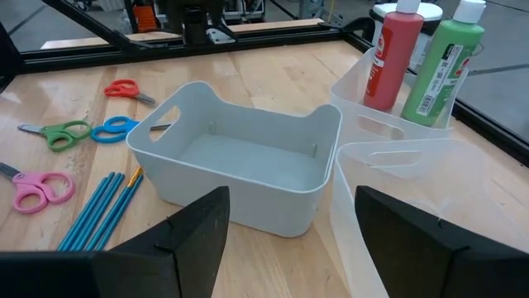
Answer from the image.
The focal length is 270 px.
[request] If the photo were rotated 360 degrees, which side would the red bottle at pixel (397, 54) end up on, right or left?
[reply] right
[request] Which way, right or left, should a helper shove the green bottle at pixel (447, 67), as seen by the camera, so the gap between it and the gripper grows?
[reply] right
